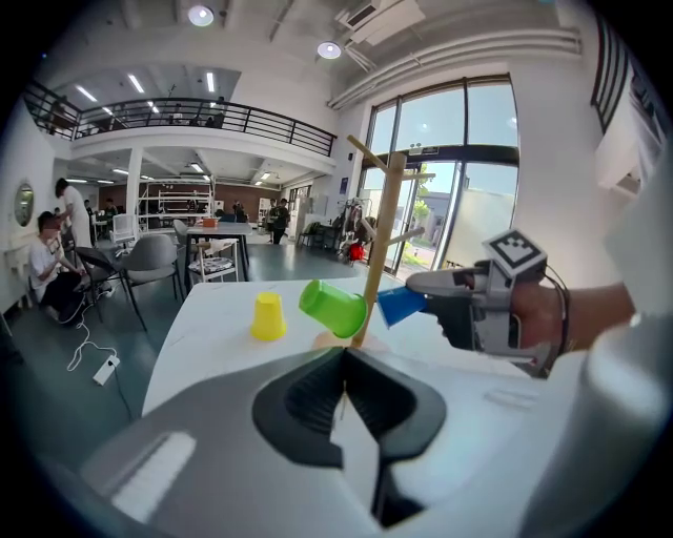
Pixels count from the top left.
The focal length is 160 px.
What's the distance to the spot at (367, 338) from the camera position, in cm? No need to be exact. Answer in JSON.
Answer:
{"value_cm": 33}
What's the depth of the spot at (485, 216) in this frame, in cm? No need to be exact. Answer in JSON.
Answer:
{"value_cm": 195}
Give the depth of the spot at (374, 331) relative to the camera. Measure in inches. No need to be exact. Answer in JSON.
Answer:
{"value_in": 14}
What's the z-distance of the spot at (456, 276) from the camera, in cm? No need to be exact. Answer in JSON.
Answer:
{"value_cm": 17}
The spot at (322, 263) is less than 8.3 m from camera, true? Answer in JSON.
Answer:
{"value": true}
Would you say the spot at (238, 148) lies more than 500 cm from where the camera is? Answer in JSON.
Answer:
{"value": false}
